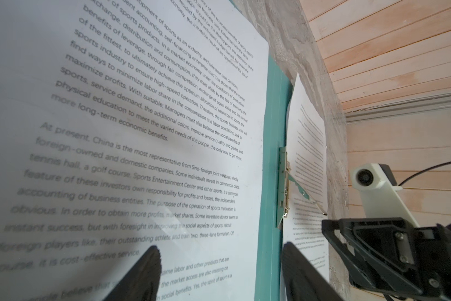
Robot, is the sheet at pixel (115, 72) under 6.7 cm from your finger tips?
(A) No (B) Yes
A
